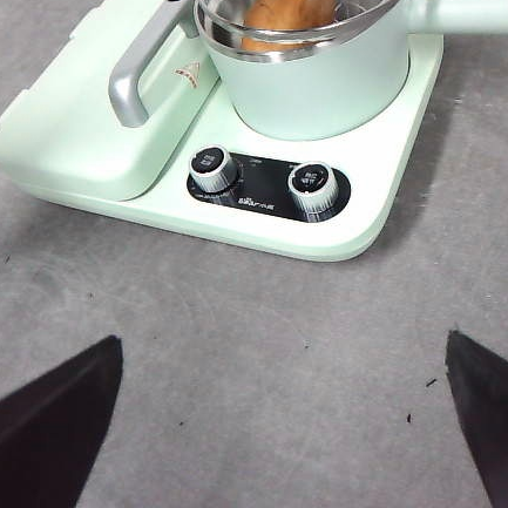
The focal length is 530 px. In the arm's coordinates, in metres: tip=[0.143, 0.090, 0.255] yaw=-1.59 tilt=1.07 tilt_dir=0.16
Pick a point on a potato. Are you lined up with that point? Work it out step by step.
Potato: pixel (292, 0)
Where the gripper would land, going straight down: below the image
Gap right in the image: about -0.022 m
Gap up in the image: about 0.305 m
Image right, in the arm's axes = (cos(yaw), sin(yaw)) = (cos(-1.59), sin(-1.59)) = (-0.019, -1.000)
Image up, in the arm's axes = (-sin(yaw), cos(yaw)) = (1.000, -0.019)
Move = gap right * image right + gap up * image up = -0.022 * (-0.019, -1.000) + 0.305 * (1.000, -0.019) = (0.305, 0.016) m
Goal = tip + move = (0.143, 0.090) + (0.305, 0.016) = (0.448, 0.106) m
Length of the move = sqrt(0.305^2 + 0.016^2) = 0.305 m
Lined up (within 0.02 m)? 0.305 >= 0.02, so no
